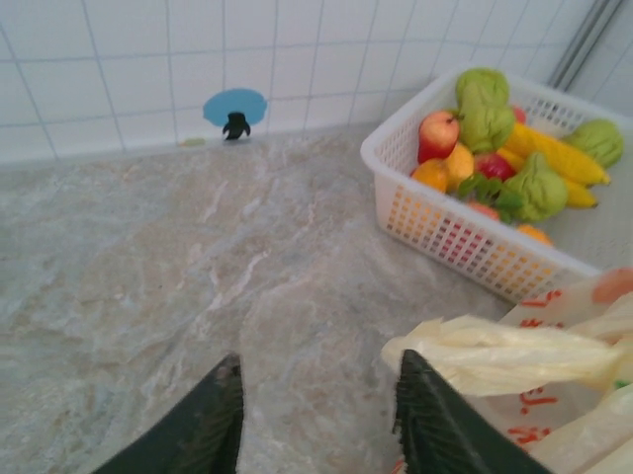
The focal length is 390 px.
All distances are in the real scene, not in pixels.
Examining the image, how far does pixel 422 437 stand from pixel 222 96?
523 mm

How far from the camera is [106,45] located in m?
0.425

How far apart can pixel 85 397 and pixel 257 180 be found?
0.963 feet

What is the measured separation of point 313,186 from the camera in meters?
0.490

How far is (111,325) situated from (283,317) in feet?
0.482

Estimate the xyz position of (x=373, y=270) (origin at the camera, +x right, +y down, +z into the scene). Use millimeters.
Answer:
(61, 33, 408)

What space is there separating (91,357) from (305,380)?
0.172 metres

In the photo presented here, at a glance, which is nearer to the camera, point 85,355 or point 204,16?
point 85,355

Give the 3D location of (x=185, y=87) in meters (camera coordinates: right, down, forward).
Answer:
(-0.166, -0.194, 0.492)

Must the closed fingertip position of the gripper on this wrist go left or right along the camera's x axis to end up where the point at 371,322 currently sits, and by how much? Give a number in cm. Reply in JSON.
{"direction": "right", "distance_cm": 5.1}

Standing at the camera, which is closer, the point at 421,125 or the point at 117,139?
the point at 421,125

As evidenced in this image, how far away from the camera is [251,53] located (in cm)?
49.6

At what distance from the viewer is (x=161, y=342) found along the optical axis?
0.324 m

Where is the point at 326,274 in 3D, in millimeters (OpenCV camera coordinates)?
(12, 36, 397)

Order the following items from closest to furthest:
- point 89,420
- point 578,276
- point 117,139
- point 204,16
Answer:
point 89,420 → point 578,276 → point 204,16 → point 117,139

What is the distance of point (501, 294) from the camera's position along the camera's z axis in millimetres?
396

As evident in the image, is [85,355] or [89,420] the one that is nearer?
[89,420]

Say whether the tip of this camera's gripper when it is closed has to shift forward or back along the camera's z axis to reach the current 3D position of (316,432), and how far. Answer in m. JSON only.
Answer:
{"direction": "forward", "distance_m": 0.196}

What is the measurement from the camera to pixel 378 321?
0.366m

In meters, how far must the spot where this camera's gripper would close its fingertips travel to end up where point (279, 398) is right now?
0.231

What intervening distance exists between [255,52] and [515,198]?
36.9 cm

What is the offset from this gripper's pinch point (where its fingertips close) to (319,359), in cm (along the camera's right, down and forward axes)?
(0.3, 7.1, 23.6)

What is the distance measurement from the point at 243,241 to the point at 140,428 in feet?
0.645

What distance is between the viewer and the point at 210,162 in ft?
1.629

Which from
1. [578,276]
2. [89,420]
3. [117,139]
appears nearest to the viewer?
[89,420]

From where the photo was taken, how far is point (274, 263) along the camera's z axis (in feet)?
1.303

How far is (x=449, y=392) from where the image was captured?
7.1 cm
